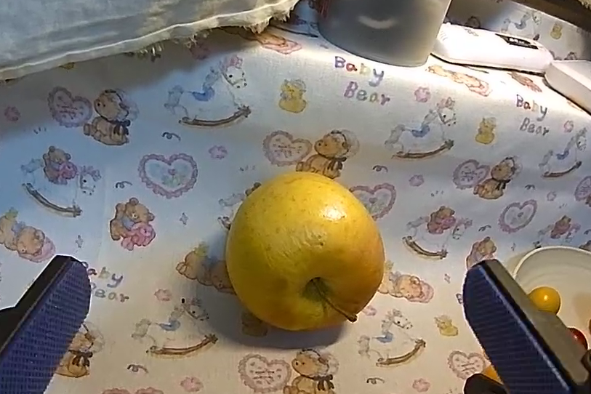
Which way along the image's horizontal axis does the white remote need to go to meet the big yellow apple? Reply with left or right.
left
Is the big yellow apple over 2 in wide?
Yes.
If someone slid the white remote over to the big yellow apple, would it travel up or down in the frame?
down
